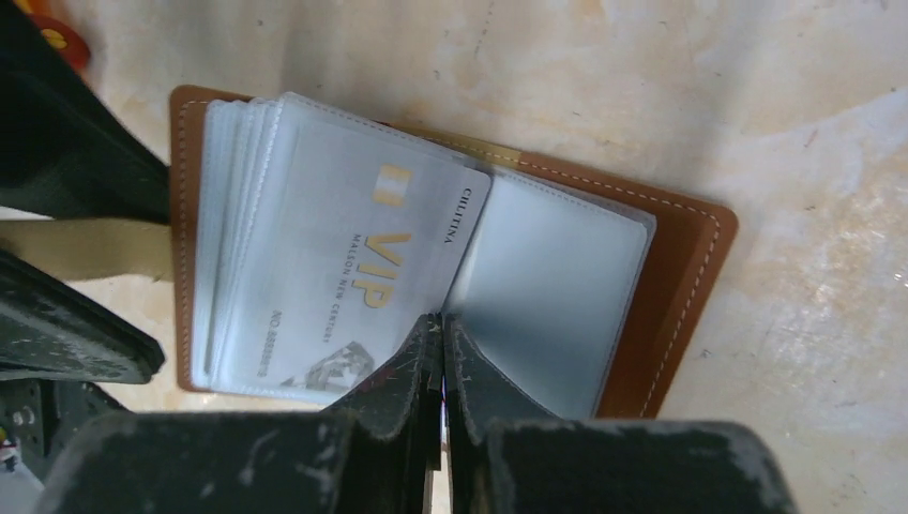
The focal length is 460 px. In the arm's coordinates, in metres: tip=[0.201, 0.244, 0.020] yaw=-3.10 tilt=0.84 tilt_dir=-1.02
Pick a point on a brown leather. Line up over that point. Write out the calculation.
Brown leather: at (695, 224)
Going straight down, the gripper lands at: (454, 317)
Offset right in the image ≈ 0.070 m
Offset up in the image ≈ 0.034 m
Image right, in the arm's axes = (cos(yaw), sin(yaw)) = (cos(-3.10), sin(-3.10)) = (-0.999, -0.042)
Image up, in the arm's axes = (-sin(yaw), cos(yaw)) = (0.042, -0.999)
Move = offset right · image right + offset up · image up = 0.070 · (-0.999, -0.042) + 0.034 · (0.042, -0.999) = (-0.069, -0.037) m
Goal = tip + move = (0.201, 0.244) + (-0.069, -0.037) = (0.132, 0.207) m
Length of the move = √((-0.069)² + (-0.037)²) = 0.078 m
Lined up before moving (within 0.02 m)? 0.078 ≥ 0.02, so no
